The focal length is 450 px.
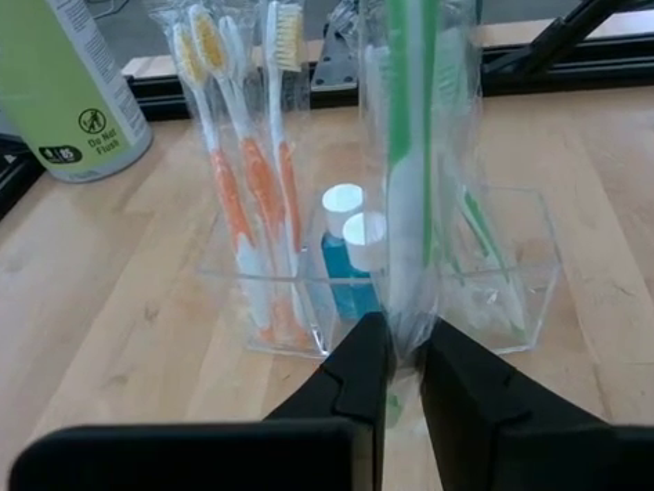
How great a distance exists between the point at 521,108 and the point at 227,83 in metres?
0.312

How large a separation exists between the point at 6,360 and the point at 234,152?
0.227 meters

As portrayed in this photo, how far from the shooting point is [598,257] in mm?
288

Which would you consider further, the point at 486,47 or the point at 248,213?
the point at 486,47

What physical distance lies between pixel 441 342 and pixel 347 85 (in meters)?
0.419

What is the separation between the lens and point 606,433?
0.034 meters

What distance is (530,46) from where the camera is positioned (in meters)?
0.423

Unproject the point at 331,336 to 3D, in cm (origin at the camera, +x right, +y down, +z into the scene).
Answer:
(0.3, 5.6, 27.4)

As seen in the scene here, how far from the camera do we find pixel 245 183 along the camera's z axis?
25.2 centimetres

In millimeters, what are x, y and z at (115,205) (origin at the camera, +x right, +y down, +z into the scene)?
(-194, -37, 427)

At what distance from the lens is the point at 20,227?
1.407 feet

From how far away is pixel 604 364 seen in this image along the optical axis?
0.782ft

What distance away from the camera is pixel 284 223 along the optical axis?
24.9 cm

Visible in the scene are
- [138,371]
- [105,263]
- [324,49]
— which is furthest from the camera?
[324,49]

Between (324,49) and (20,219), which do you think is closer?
(20,219)

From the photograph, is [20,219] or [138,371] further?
[20,219]

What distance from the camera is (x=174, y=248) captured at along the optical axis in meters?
0.371

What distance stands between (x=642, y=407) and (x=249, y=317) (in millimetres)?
237

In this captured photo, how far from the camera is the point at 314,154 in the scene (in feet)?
1.413

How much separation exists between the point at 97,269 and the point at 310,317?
206 mm

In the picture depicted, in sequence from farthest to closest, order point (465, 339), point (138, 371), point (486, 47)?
point (486, 47) → point (138, 371) → point (465, 339)

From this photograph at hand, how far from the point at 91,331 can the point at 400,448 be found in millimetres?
230

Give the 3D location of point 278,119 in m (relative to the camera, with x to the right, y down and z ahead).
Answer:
(-0.024, -0.064, 0.232)
